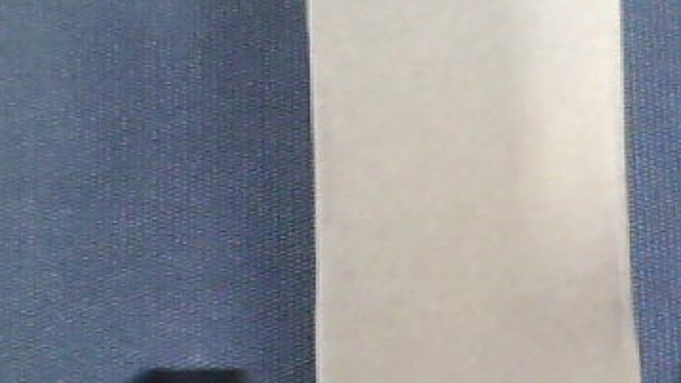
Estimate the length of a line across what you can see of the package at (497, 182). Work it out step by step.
True size: about 4.2 cm
Opposite edges: (313, 188), (625, 179)
Size in the image = sqrt((625 - 313)^2 + (188 - 179)^2) = 312 px
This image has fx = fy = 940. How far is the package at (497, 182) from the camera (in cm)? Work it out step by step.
Depth = focal length * true size / size in the image = 940 * 4.2 / 312 = 12.7 cm
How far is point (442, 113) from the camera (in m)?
0.131
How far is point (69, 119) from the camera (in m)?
0.303
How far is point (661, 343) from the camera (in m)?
0.300
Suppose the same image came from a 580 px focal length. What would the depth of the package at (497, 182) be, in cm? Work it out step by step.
Depth = focal length * true size / size in the image = 580 * 4.2 / 312 = 7.8 cm
